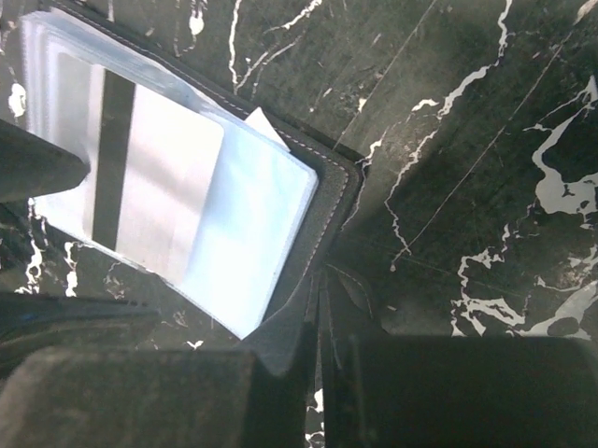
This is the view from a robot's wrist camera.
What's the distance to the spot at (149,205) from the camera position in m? 0.177
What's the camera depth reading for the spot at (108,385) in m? 0.032
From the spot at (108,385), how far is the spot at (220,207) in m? 0.135
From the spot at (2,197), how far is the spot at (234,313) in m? 0.102
